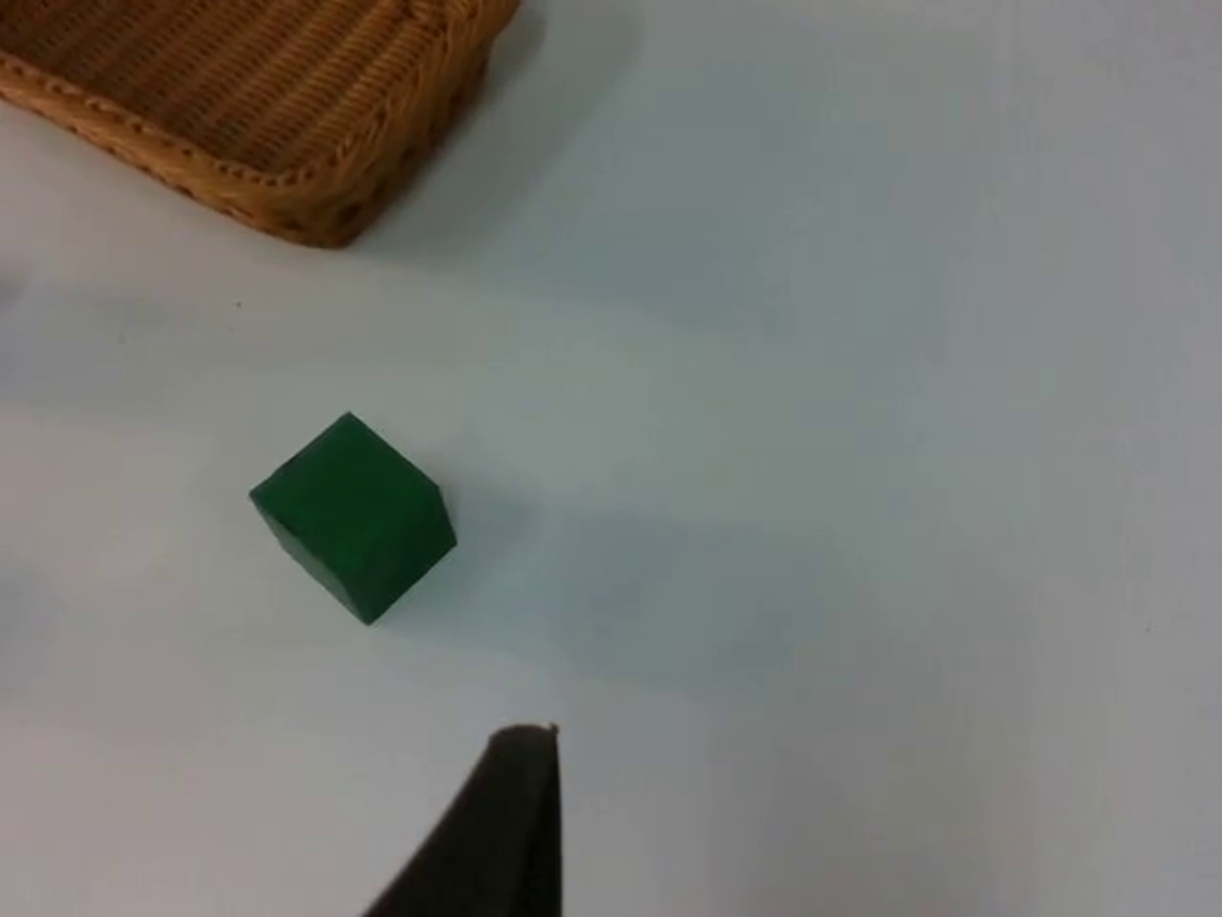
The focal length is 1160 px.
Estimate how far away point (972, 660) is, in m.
0.439
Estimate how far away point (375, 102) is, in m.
0.564
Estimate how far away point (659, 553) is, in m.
0.462
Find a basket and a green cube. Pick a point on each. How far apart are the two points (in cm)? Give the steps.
Basket: pixel (231, 182), depth ≈ 47.6 cm
Green cube: pixel (354, 516), depth ≈ 42.0 cm
Difference in the image plane ≈ 14.8 cm
Depth difference = 47.6 − 42.0 = 5.6 cm
Total distance = √(difference in the image plane² + depth difference²) = √(14.8² + 5.6²) = 15.8 cm
